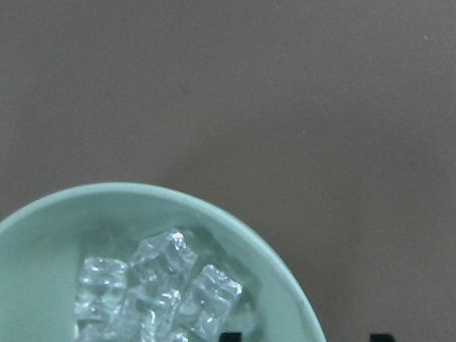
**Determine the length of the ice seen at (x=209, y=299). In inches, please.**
approximately 1.1 in

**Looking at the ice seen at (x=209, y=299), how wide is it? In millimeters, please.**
approximately 19 mm

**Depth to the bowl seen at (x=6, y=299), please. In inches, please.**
approximately 6.7 in

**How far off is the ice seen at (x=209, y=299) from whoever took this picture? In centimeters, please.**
approximately 18.7 cm

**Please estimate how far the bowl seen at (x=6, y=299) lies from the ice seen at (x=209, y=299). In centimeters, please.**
approximately 7.4 cm

